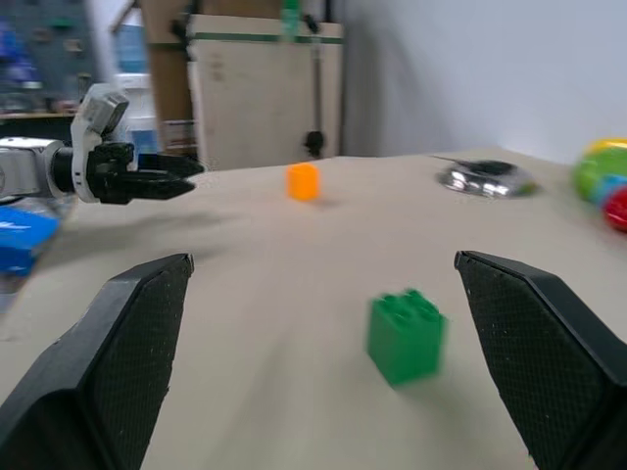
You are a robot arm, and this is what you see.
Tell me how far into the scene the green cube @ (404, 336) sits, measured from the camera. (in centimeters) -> 21.3 centimetres
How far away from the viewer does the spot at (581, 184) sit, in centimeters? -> 53.4 centimetres
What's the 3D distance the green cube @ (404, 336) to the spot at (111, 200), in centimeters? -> 32.8 centimetres
